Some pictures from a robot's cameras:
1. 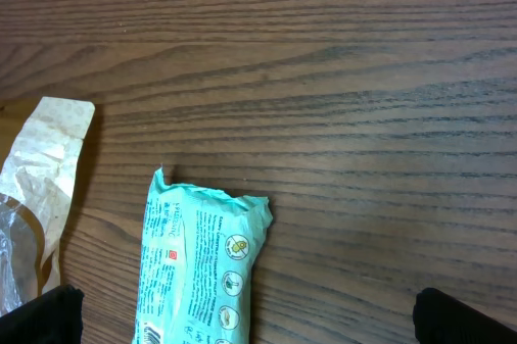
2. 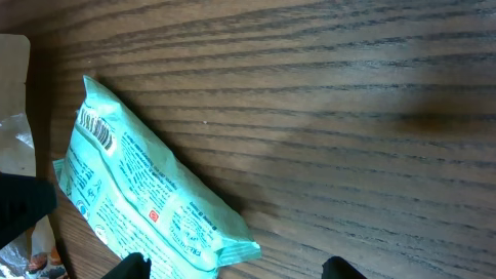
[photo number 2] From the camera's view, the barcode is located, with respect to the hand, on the left.
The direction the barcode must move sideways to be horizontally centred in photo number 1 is right.
